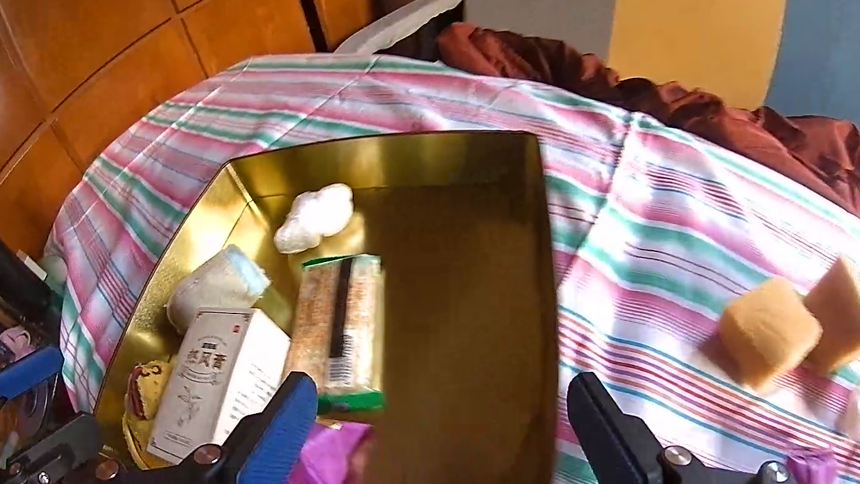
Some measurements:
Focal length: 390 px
> how long the white wad near (315, 222) in real life
(1) 6 centimetres
(2) 4 centimetres
(3) 2 centimetres
(1)
> checking depth order, the rolled cloth near (218, 283) or the white wad near (315, 222) nearer the camera?
(1) the white wad
(2) the rolled cloth
(2)
> Of the brown cloth near (700, 107) and the purple packet near (327, 467), which has the smaller depth?
(1) the brown cloth
(2) the purple packet
(2)
> From the camera's point of view, which is nearer: the white box near (218, 384) or the long cracker pack near (340, 326)?
(1) the white box
(2) the long cracker pack
(1)
> What's the spatial distance between the rolled cloth near (218, 283) and the white box near (218, 384)?
(1) 4 centimetres
(2) 2 centimetres
(3) 9 centimetres
(3)
> What is the Euclidean distance between the white wad near (315, 222) and the long cracker pack near (340, 326)?
(1) 9 centimetres
(2) 34 centimetres
(3) 18 centimetres
(4) 67 centimetres
(1)
